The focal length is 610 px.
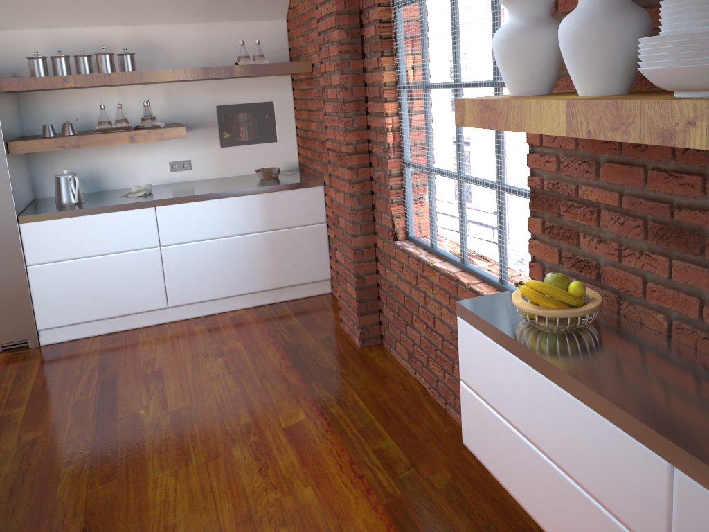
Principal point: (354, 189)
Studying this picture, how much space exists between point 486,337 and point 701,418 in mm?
620

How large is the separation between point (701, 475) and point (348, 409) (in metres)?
2.06

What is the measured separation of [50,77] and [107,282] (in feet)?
4.43

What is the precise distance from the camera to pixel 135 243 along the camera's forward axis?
13.3ft

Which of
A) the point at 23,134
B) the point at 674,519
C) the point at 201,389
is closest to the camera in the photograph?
the point at 674,519

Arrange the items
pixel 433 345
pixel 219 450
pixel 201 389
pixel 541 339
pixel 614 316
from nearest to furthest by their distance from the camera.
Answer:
pixel 541 339
pixel 614 316
pixel 219 450
pixel 433 345
pixel 201 389

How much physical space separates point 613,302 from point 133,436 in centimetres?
224

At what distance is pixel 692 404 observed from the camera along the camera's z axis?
3.99 ft

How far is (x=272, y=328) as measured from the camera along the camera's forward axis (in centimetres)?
398

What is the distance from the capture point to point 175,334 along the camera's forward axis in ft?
13.1

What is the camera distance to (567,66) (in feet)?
4.47

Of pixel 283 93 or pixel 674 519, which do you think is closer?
pixel 674 519

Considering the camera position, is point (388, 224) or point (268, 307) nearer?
point (388, 224)

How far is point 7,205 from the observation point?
3.75m

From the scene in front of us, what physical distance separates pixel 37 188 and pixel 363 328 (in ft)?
8.71

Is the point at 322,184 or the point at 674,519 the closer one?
the point at 674,519

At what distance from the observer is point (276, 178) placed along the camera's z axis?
4.62 meters

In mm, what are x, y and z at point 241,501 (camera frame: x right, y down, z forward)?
(-429, 1192, 2325)

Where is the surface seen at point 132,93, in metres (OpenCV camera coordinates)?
(-1.66, -0.72, 4.57)

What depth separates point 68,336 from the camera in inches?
157

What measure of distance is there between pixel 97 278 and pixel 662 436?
12.0 feet

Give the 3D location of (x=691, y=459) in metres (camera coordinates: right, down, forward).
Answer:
(0.59, 0.47, 1.06)

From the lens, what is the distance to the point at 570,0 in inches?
67.4
